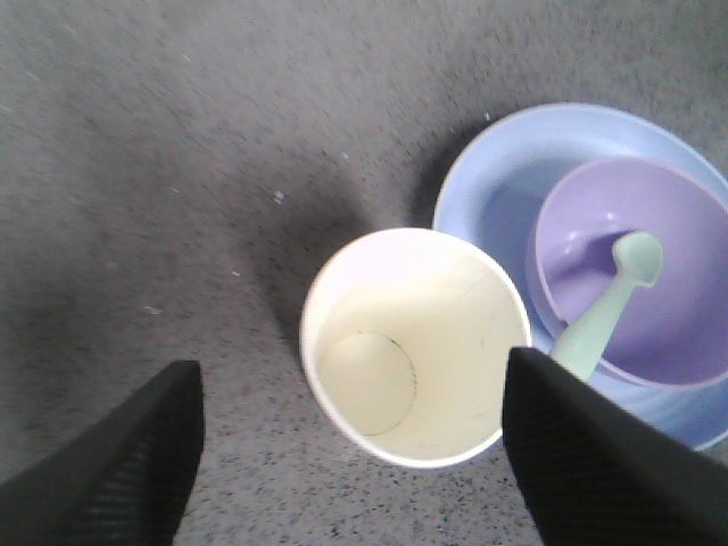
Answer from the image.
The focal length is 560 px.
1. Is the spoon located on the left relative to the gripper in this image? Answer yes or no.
No.
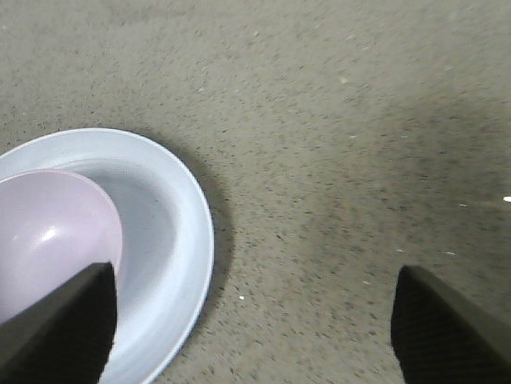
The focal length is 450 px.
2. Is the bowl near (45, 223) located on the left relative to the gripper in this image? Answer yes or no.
Yes.
